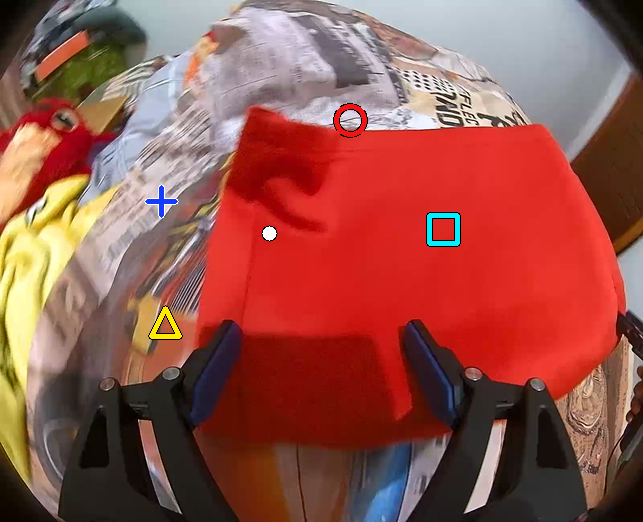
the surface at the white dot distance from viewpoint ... 147 mm
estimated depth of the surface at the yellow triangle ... 137 mm
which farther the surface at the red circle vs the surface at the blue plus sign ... the surface at the red circle
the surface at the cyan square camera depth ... 139 mm
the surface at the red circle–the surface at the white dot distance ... 221 mm
